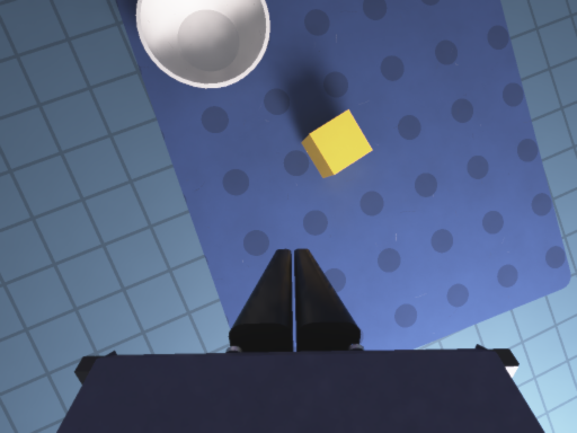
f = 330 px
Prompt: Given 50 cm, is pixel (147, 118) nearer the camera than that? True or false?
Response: True.

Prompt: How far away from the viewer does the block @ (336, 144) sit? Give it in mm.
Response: 264

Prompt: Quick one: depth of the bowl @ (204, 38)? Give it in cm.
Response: 27.9

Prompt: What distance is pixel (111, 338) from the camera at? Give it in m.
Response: 0.282

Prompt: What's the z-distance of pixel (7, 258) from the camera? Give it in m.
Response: 0.269

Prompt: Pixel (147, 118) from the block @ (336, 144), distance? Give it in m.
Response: 0.162

